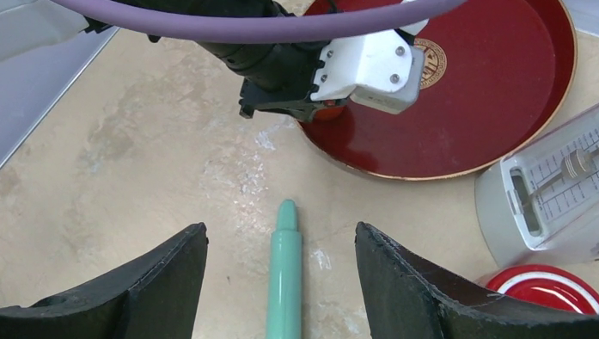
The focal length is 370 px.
Which of these two is further from the camera: the spot at (53,14), the spot at (484,54)? spot at (484,54)
Estimate the distance that separates the spot at (78,17) and the spot at (53,14). I need it in cm. 1.1
Is the spot at (16,295) nearer the camera than the spot at (78,17) is? no
What distance is the spot at (595,250) from the camera at (cm)? 29.4
is the camera less than 80 cm away from the spot at (270,324) yes
From where this photo was taken, how far away is the spot at (403,271) (cm)? 9.7
